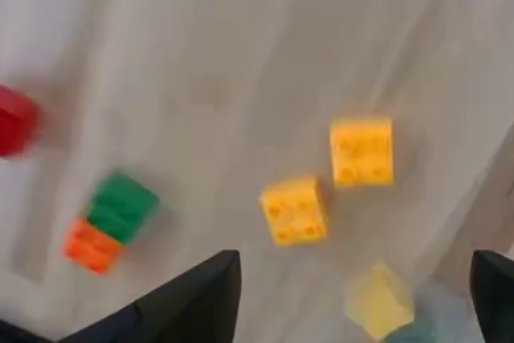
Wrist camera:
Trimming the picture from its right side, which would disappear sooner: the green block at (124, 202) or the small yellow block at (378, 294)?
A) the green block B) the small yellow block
B

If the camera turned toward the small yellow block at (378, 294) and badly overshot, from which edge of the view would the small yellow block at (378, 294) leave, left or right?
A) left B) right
A

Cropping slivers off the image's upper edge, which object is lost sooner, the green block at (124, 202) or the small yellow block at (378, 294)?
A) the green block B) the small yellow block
A

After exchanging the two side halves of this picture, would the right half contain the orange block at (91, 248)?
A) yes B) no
A

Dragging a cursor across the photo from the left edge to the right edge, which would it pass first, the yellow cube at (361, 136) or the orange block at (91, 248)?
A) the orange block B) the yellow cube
A

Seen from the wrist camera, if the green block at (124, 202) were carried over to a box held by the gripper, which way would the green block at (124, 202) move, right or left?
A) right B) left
A

